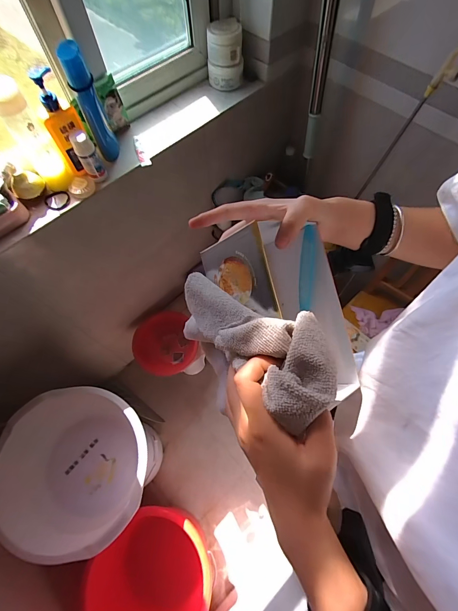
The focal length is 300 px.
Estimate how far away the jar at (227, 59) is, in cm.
79.2
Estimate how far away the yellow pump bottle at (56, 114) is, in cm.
61.9
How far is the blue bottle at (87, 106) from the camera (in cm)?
64.1
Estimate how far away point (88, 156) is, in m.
0.636
